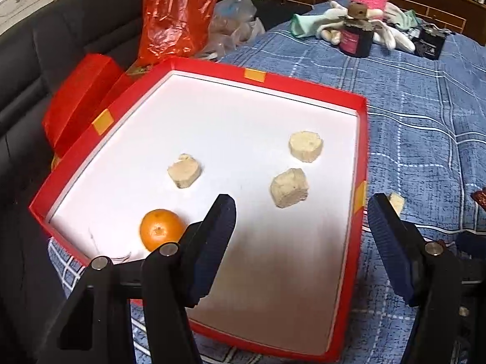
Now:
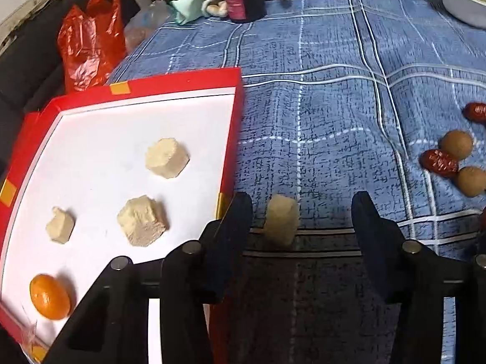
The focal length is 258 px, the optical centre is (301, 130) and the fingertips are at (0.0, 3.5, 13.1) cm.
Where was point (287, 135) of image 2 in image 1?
[392, 157]
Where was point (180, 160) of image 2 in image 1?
[318, 151]
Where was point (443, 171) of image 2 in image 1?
[484, 206]
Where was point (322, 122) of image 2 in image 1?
[416, 154]
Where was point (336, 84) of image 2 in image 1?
[424, 131]
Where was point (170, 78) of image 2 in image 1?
[305, 84]
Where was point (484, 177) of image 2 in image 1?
out of view
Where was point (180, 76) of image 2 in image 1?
[314, 86]
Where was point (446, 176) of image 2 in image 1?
[485, 209]
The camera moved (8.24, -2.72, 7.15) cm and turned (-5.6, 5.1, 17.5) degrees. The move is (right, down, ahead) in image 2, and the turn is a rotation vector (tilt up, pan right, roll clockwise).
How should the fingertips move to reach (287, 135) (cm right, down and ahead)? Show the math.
In image 1: (392, 157)
Lens distortion: too large to triangulate
Depth by eye ≈ 19.1 cm
Right of the camera = (x - centre x) × depth / focal length = (287 - 301) × 19.1 / 258 = -1.0 cm
Down from the camera = (y - centre y) × depth / focal length = (135 - 130) × 19.1 / 258 = 0.4 cm
Offset = (right, down, depth) - fingertips = (-1.0, 0.4, 19.1) - (0.0, 3.5, 13.1) = (-1.0, -3.1, 6.0) cm
Between the fingers? no
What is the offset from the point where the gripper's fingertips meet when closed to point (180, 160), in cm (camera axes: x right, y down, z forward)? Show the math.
In image 1: (318, 151)
Lens distortion: too large to triangulate
Depth by eye ≈ 16.6 cm
Right of the camera ≈ -8.5 cm
Down from the camera ≈ 2.1 cm
Offset = (right, down, depth) - fingertips = (-8.5, 2.1, 16.6) - (0.0, 3.5, 13.1) = (-8.5, -1.4, 3.5) cm
Between the fingers? no
